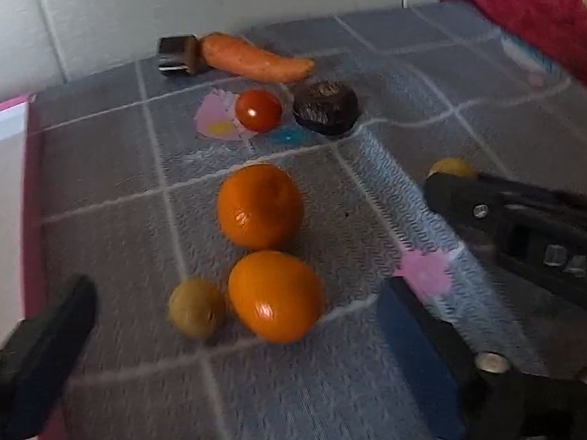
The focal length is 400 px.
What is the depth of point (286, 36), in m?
0.359
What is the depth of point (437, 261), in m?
0.166
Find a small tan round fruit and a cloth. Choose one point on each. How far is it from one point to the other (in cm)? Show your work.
Small tan round fruit: at (197, 308), depth ≈ 14.9 cm
Cloth: at (555, 23), depth ≈ 32.5 cm
Gap in the image plane ≈ 44.0 cm
Depth gap = 32.5 - 14.9 = 17.6 cm
Distance = √(gap in the image plane² + depth gap²) = √(44.0² + 17.6²) = 47.4 cm
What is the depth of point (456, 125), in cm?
24.5
